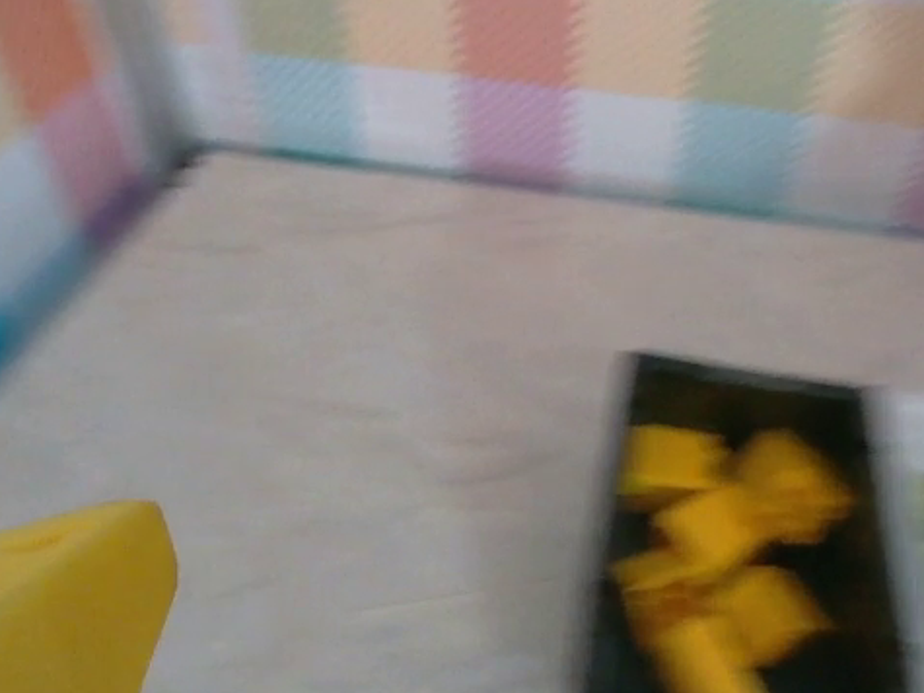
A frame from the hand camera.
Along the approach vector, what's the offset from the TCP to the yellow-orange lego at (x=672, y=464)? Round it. It's 0.22 meters.
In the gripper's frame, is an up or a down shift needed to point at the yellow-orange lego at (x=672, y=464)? Move down.
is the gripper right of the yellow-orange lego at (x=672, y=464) no
